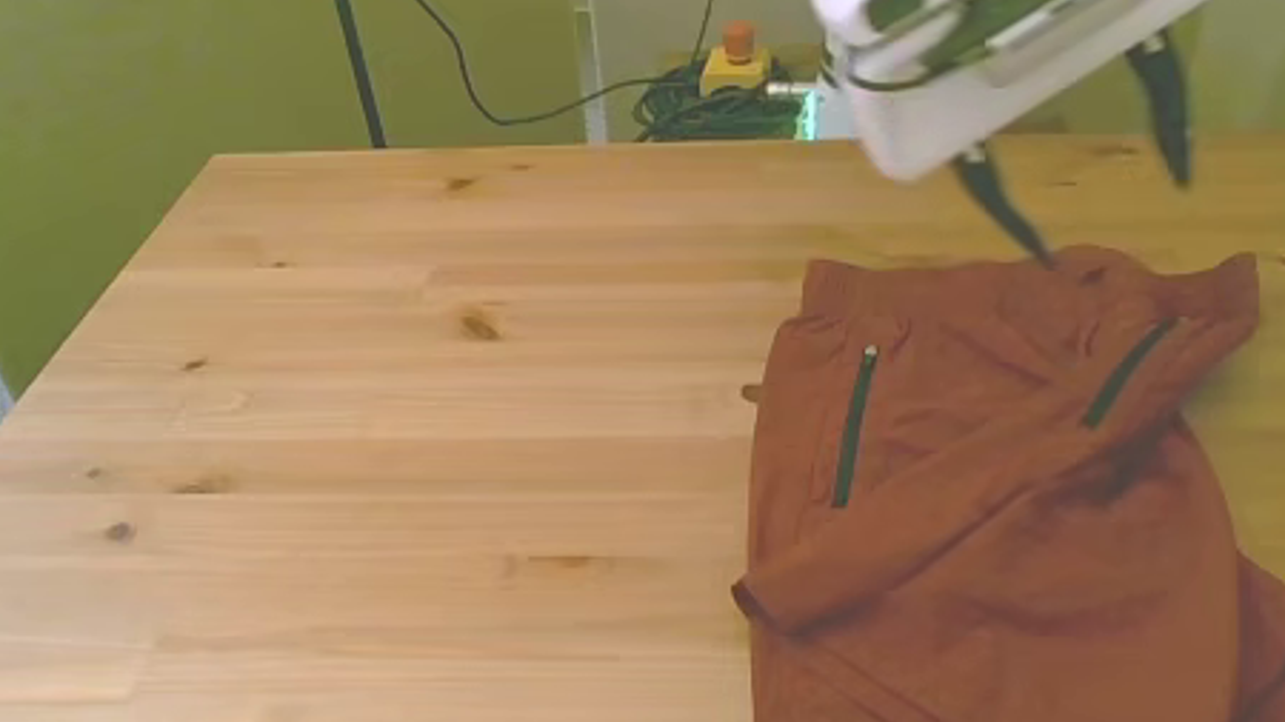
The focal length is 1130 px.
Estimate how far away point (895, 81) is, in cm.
56.4
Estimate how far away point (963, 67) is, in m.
0.566
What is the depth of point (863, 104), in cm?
56.0
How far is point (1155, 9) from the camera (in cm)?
56.9
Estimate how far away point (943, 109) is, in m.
0.572
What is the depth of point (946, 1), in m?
0.535
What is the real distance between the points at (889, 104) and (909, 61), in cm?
2.3
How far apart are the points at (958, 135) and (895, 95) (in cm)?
4.1
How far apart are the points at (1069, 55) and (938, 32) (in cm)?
7.4
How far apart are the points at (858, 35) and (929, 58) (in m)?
0.048
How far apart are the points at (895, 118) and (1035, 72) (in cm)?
7.5
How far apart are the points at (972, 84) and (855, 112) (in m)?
0.062
